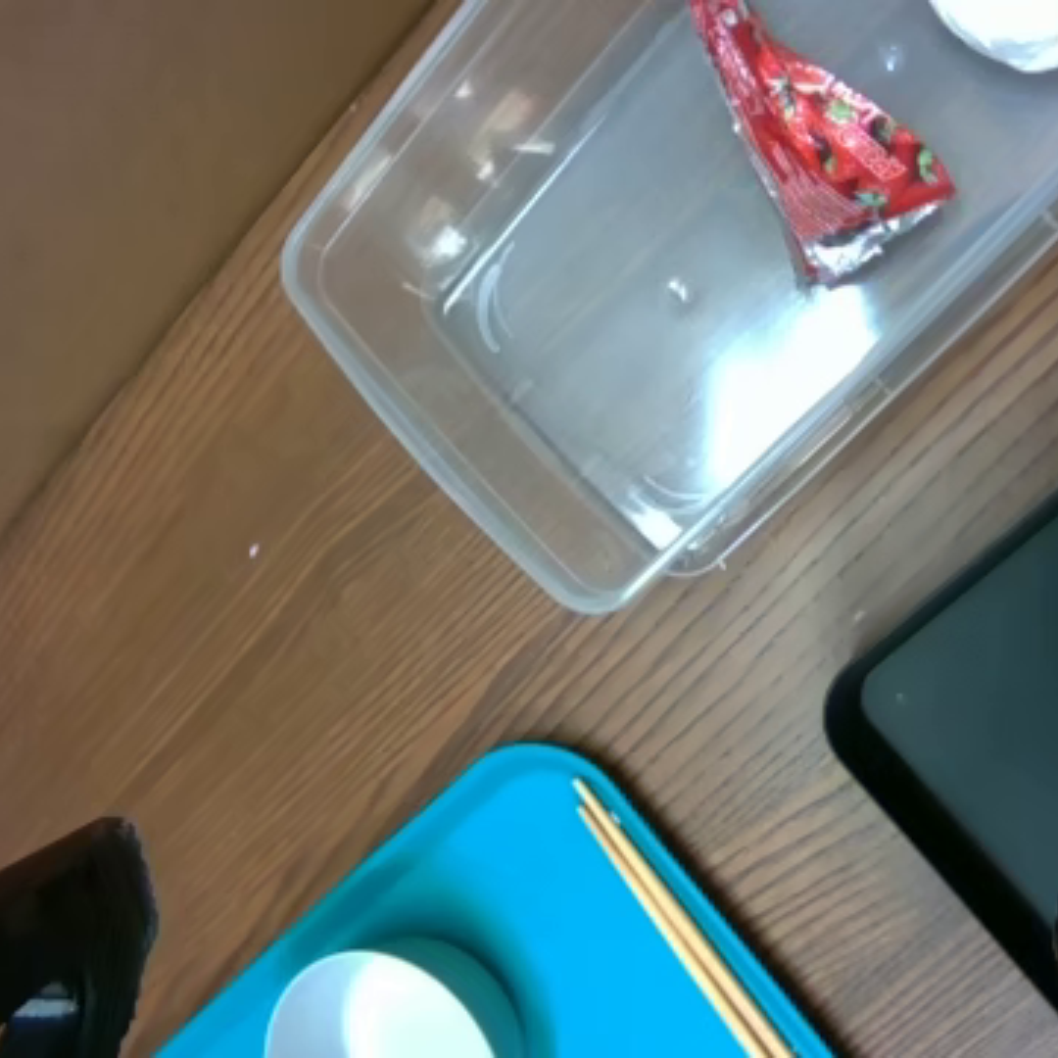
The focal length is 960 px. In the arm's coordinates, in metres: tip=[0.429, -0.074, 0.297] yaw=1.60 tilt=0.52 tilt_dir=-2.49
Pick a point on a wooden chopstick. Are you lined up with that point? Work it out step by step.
Wooden chopstick: at (709, 971)
Going straight down, the gripper lands at: (843, 600)
Gap right in the picture ≈ -0.053 m
Gap up in the picture ≈ -0.158 m
Picture right, in the arm's axes = (cos(yaw), sin(yaw)) = (cos(1.60), sin(1.60)) = (-0.029, 1.000)
Picture up, in the arm's axes = (-sin(yaw), cos(yaw)) = (-1.000, -0.029)
Move = gap right × picture right + gap up × picture up = -0.053 × (-0.029, 1.000) + (-0.158) × (-1.000, -0.029) = (0.160, -0.048) m
New position = tip + move = (0.429, -0.074) + (0.160, -0.048) = (0.589, -0.122) m
Distance to move = √(0.160² + (-0.048)²) = 0.167 m
Lined up (within 0.02 m)? 0.167 ≥ 0.02, so no
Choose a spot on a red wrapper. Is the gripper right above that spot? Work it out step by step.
Red wrapper: at (853, 174)
Going straight down, the gripper lands at: (843, 600)
Gap right in the picture ≈ 0.005 m
Gap up in the picture ≈ 0.165 m
Picture right, in the arm's axes = (cos(yaw), sin(yaw)) = (cos(1.60), sin(1.60)) = (-0.029, 1.000)
Picture up, in the arm's axes = (-sin(yaw), cos(yaw)) = (-1.000, -0.029)
Move = gap right × picture right + gap up × picture up = 0.005 × (-0.029, 1.000) + 0.165 × (-1.000, -0.029) = (-0.165, 0.000) m
New position = tip + move = (0.429, -0.074) + (-0.165, 0.000) = (0.264, -0.074) m
Distance to move = √((-0.165)² + 0.000²) = 0.165 m
Lined up (within 0.02 m)? 0.165 ≥ 0.02, so no
